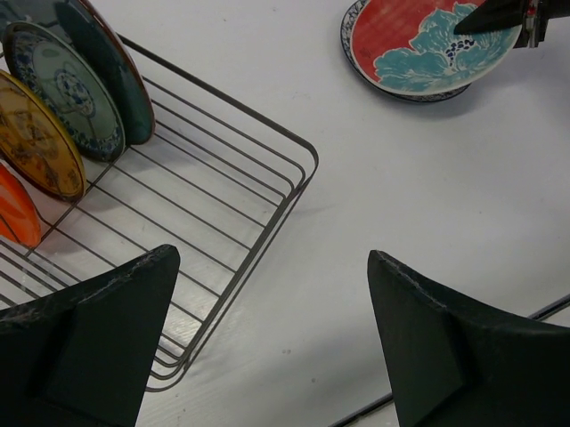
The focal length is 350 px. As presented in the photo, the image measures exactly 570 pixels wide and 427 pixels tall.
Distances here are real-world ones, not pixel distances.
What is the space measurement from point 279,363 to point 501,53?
1.556ft

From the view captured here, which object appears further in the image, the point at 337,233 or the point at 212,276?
the point at 337,233

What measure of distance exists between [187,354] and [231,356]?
0.04 m

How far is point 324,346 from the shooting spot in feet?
1.24

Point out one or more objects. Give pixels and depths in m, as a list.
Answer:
- teal-patterned plate [67, 93]: 0.363 m

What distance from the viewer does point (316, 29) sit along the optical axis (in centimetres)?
53.6

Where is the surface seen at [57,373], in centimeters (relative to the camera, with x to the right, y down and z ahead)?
(-4.8, 3.3, 7.3)

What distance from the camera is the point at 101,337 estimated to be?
90 mm

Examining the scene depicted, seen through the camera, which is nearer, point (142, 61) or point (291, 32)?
point (142, 61)

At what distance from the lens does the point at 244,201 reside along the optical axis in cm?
42.5

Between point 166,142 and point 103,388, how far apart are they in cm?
38.8

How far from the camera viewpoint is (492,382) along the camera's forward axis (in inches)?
2.39

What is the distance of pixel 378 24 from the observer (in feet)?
1.71

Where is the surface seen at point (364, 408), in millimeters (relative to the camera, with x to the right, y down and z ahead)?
(83, 200, 362)

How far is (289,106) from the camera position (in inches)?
18.93

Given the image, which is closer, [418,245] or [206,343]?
[206,343]

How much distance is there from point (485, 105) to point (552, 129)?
10.8 centimetres

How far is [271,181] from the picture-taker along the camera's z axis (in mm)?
439
